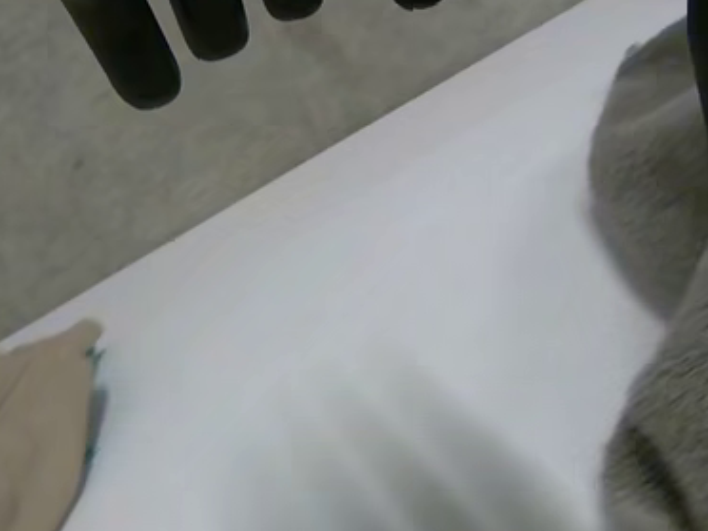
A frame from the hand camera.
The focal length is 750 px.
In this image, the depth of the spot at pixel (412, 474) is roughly 28.3 centimetres.
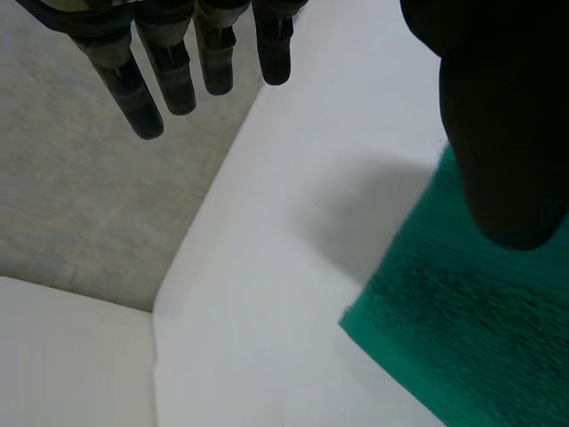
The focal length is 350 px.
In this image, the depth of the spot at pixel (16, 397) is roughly 35.9 centimetres.
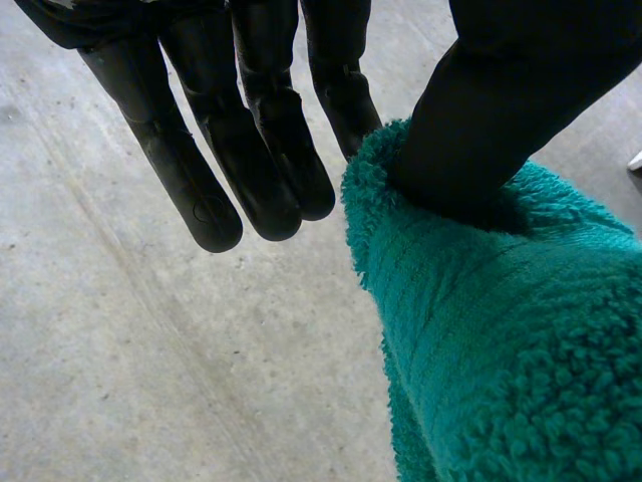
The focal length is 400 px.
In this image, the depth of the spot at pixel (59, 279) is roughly 67.1 centimetres.
